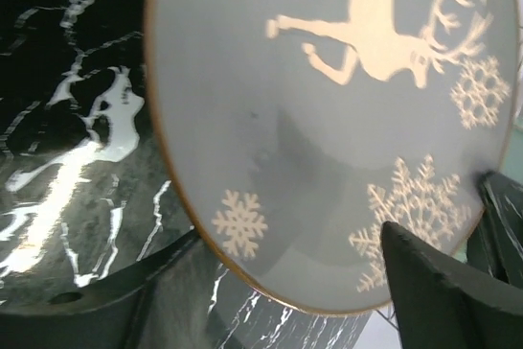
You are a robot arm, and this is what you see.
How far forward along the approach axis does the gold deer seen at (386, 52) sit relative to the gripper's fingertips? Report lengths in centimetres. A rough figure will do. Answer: That'd be 7 cm.
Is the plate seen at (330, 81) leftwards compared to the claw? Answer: no
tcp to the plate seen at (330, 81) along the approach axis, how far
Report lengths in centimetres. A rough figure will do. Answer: 5 cm or so.
